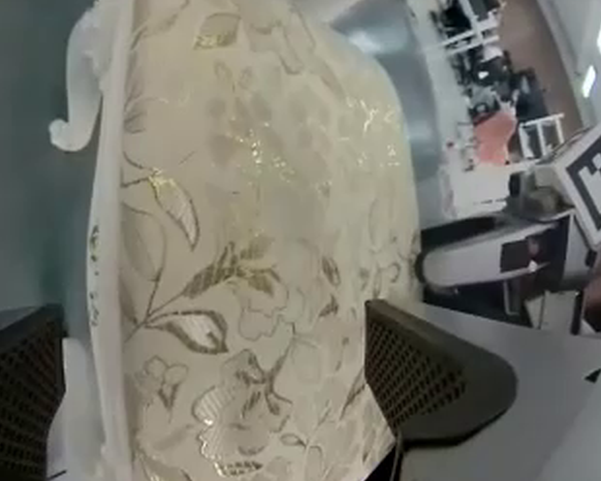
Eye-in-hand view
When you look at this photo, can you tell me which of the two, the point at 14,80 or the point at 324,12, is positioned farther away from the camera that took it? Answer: the point at 324,12
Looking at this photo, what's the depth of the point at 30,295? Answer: about 0.296m
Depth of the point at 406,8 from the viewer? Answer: about 1.986m
